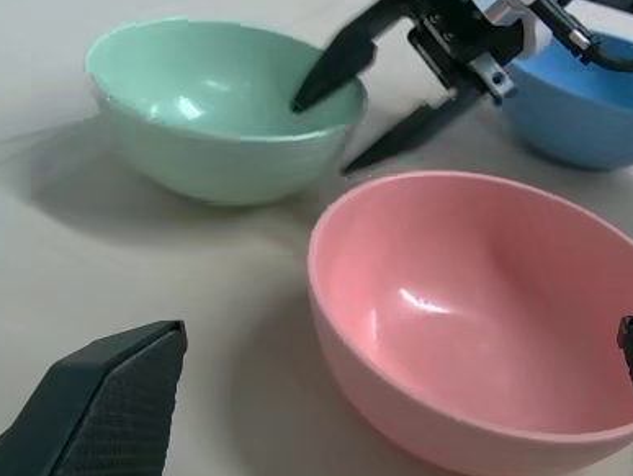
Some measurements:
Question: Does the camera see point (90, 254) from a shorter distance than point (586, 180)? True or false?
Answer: true

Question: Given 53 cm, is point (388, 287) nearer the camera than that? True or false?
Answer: true

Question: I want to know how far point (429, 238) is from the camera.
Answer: around 26.8 cm

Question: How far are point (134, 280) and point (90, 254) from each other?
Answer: around 2.5 cm

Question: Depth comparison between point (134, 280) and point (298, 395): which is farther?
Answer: point (134, 280)

